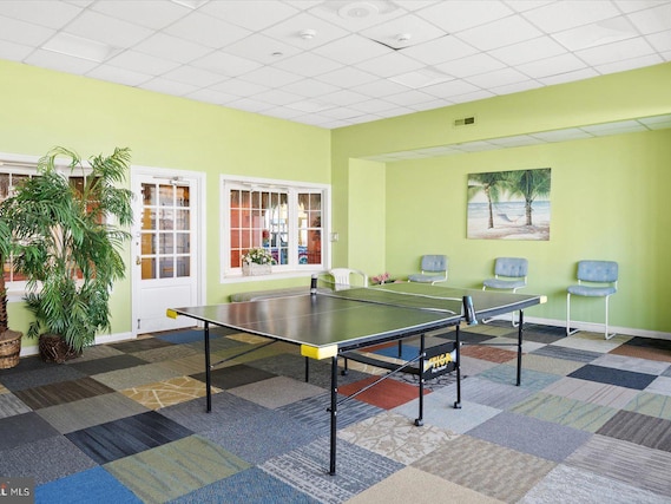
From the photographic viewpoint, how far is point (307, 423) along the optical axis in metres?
3.54

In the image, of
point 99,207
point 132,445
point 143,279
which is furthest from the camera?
point 143,279

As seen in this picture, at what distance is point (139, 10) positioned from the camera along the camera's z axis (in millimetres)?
4011

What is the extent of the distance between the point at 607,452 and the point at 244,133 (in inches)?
231

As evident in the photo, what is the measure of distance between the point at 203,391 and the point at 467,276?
191 inches

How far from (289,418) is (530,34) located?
3797mm

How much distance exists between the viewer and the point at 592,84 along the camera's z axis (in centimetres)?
575

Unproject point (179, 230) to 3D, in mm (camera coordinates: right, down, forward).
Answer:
(-2069, -282, 6799)

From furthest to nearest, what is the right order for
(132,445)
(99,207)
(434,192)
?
1. (434,192)
2. (99,207)
3. (132,445)

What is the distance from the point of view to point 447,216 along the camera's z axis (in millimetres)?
8105

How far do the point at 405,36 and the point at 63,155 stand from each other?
3.84m

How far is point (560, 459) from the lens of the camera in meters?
3.03

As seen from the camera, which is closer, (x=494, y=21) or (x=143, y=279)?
(x=494, y=21)

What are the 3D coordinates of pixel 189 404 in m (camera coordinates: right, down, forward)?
(-1.12, 1.17, 3.92)

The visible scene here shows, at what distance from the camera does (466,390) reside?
432 centimetres

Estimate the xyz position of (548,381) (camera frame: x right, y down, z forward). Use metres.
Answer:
(1.89, 1.15, 4.57)

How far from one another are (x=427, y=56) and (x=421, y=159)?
11.1 feet

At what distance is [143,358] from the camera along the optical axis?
5.33 metres

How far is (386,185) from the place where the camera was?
8.91 meters

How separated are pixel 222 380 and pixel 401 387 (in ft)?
5.16

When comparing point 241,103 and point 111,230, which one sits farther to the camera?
point 241,103

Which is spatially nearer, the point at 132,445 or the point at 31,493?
the point at 31,493

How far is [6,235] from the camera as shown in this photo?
14.4ft
